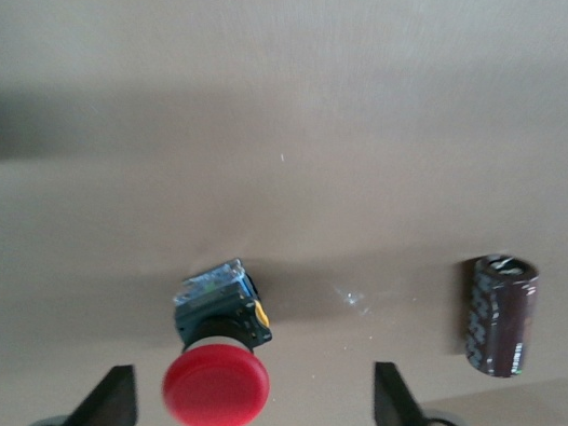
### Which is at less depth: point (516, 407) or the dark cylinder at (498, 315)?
the dark cylinder at (498, 315)

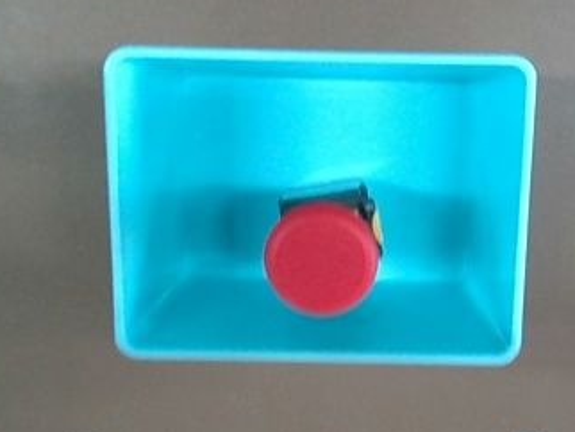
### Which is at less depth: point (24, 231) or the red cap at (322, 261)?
the red cap at (322, 261)

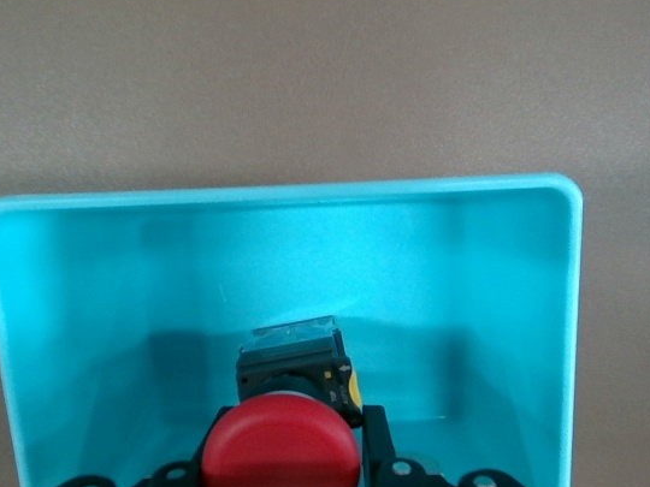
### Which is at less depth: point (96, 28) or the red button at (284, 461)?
the red button at (284, 461)

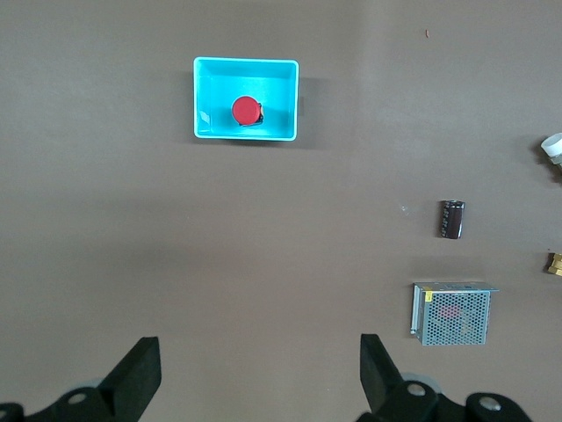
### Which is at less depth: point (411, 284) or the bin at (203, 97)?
the bin at (203, 97)

